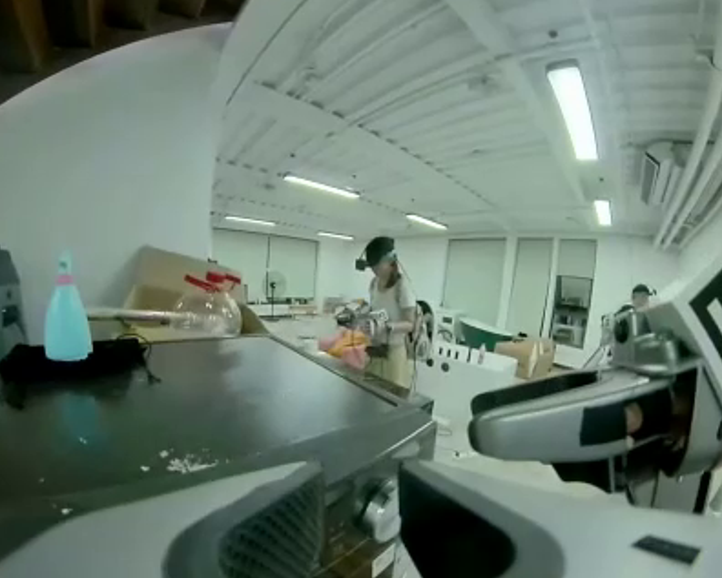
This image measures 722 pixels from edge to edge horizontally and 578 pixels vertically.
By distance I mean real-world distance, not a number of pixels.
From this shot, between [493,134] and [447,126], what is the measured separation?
0.473 m

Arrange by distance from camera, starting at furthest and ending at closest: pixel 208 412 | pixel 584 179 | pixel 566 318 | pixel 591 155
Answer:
pixel 566 318
pixel 584 179
pixel 591 155
pixel 208 412

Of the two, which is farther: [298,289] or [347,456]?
[298,289]

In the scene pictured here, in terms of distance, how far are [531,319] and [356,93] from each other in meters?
4.832

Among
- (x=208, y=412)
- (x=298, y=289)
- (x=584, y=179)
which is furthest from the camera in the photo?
(x=298, y=289)

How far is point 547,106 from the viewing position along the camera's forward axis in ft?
5.506

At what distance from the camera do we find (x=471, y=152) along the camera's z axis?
3022mm

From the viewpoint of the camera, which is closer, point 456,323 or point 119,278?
point 119,278

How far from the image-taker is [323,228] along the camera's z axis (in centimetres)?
580.2

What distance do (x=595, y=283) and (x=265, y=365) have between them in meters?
5.965

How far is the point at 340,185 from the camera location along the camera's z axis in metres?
4.548

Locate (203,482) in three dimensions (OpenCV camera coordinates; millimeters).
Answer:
(-120, 141, 158)

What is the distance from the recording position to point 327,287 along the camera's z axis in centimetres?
632.3

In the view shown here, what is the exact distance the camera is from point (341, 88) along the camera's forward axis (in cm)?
213.7

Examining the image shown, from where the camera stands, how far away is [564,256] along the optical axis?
15.556 feet

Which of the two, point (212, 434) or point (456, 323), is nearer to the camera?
point (212, 434)

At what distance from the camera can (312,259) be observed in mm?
6111

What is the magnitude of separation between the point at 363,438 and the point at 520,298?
5653 mm

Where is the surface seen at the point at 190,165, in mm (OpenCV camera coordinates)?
(-979, -746, 1422)

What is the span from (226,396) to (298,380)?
4.38 inches

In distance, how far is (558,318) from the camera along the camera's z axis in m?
4.717

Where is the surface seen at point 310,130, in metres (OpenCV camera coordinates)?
(-0.488, -1.578, 2.573)

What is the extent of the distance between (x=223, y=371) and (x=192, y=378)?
0.053 meters
